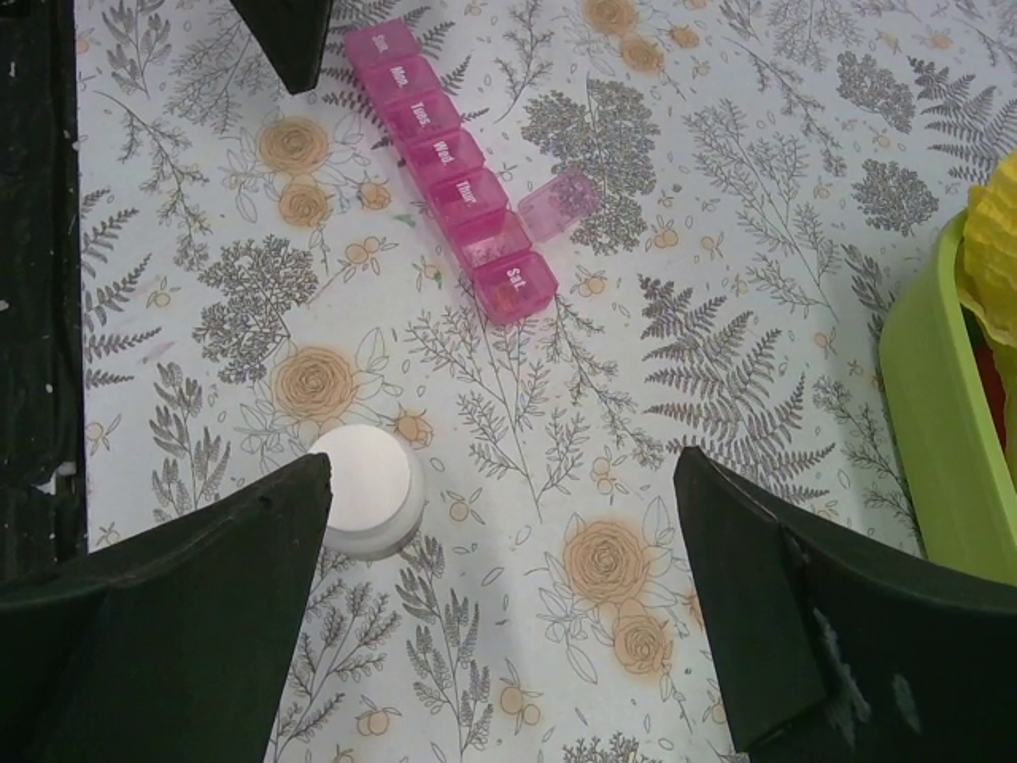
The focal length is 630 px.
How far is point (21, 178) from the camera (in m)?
0.330
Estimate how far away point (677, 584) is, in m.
0.311
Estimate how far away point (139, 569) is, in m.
0.080
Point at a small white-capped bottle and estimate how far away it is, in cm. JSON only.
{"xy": [369, 488], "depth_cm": 21.9}
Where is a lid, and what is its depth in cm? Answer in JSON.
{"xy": [556, 204], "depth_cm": 37.1}
